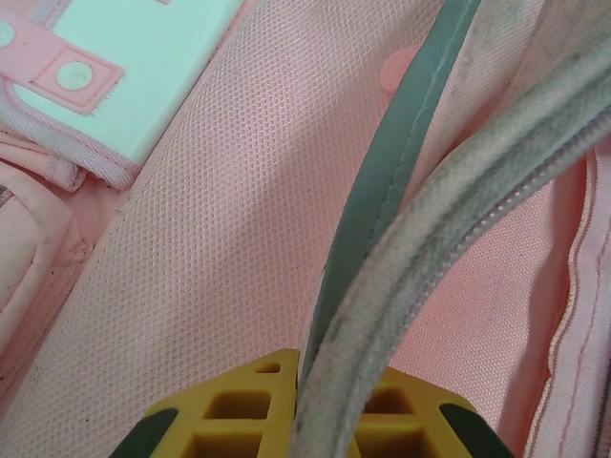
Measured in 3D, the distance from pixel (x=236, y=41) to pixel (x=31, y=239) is 9.5cm.
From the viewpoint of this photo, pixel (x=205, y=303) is 11.8cm away.
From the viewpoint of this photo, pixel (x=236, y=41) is 13.2cm away.
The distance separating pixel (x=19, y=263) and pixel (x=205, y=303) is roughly 6.0cm.
